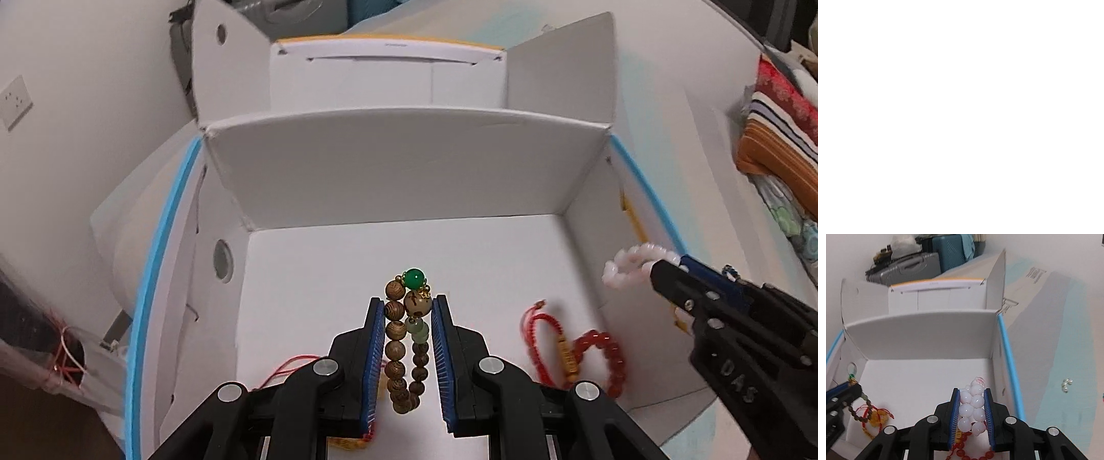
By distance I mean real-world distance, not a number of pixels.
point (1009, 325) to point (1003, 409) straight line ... 35cm.
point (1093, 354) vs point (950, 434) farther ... Point (1093, 354).
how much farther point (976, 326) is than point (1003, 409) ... 16cm.
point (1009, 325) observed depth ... 40cm.
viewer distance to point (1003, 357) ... 18cm.
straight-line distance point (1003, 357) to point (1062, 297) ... 65cm.
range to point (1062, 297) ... 57cm.
